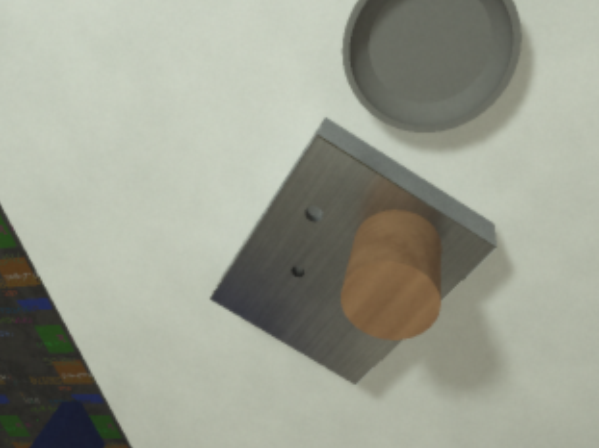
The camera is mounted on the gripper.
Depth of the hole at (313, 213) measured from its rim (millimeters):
4
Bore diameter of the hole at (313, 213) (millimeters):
7
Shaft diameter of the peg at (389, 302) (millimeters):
35
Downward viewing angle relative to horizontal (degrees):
57
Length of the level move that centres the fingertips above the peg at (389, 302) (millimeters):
21
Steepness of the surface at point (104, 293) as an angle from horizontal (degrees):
0
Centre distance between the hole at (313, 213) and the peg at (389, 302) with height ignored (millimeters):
36
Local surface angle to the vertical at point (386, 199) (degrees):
90
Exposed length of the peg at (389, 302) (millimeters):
36
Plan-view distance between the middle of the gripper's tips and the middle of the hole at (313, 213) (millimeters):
20
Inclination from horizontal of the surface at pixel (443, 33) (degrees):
0
